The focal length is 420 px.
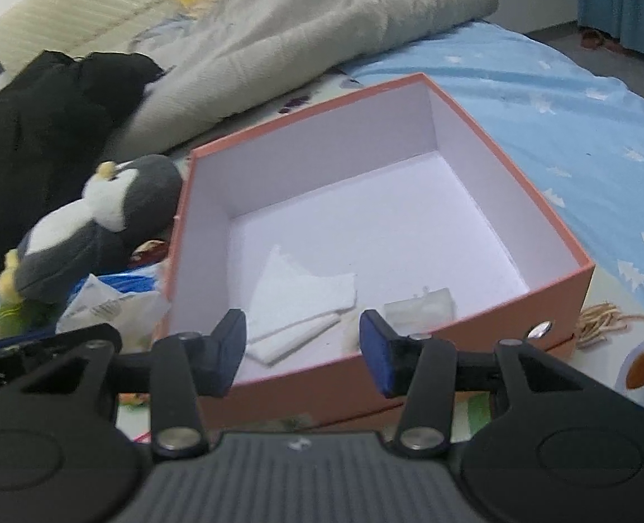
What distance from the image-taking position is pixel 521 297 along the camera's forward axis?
0.744ft

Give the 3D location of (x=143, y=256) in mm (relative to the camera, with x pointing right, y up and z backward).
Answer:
(-241, 3, -525)

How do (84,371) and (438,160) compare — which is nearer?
(84,371)

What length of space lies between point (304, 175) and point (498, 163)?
0.885 ft

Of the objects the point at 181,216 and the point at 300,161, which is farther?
the point at 300,161

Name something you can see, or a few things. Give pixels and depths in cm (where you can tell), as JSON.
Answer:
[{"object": "blue sheet", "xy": [575, 109], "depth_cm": 50.4}, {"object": "small clear packet", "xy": [421, 305]}, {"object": "folded tissue", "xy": [301, 299], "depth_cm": 42.8}]

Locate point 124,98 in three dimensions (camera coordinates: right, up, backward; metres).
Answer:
(-0.344, 0.278, -0.623)

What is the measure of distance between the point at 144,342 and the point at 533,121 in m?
0.559

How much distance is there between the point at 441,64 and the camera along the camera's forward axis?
70.0cm

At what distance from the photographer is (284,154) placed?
508 millimetres

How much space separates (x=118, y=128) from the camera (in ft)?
2.095

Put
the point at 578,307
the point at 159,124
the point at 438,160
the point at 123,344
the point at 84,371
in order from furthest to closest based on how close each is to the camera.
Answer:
the point at 159,124, the point at 438,160, the point at 578,307, the point at 123,344, the point at 84,371

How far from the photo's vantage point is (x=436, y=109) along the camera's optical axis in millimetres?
464

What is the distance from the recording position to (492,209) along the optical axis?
1.298 ft

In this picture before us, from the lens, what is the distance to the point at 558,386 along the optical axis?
0.075 m

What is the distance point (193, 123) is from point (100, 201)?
0.846 ft

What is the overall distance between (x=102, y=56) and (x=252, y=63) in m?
0.283

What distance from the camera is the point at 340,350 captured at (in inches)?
14.98
